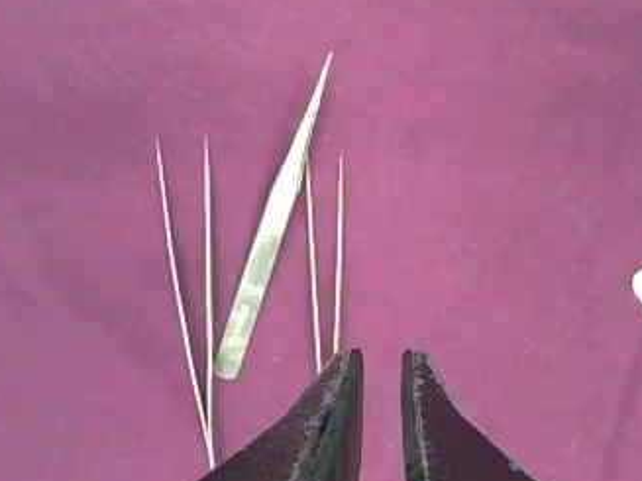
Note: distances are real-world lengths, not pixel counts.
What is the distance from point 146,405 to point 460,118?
0.550ft

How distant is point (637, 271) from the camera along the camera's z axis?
0.970 feet

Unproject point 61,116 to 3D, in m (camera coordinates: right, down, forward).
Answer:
(-0.092, -0.044, 0.288)

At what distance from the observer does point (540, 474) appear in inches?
12.58

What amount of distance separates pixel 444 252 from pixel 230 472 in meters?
0.214

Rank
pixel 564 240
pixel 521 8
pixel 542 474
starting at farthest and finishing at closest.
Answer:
pixel 542 474
pixel 564 240
pixel 521 8

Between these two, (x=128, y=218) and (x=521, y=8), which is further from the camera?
(x=128, y=218)

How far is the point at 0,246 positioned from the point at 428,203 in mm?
160

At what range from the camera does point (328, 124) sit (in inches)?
11.23

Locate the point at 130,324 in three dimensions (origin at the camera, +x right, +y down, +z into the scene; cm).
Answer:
(-7.2, 3.2, 30.7)

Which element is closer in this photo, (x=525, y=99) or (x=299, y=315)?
(x=525, y=99)

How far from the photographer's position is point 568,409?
312 millimetres

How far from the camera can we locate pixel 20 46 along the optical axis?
282 millimetres

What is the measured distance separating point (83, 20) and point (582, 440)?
25.5cm

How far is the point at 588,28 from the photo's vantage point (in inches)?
10.73

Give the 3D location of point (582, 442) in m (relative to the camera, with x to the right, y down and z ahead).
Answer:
(0.111, 0.086, 0.315)

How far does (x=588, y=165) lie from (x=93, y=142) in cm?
18.5

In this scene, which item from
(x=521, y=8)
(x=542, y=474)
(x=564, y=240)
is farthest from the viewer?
(x=542, y=474)

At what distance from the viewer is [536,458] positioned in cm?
31.8

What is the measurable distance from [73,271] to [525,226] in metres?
0.173

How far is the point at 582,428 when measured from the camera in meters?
0.314

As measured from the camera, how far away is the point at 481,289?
0.982 feet
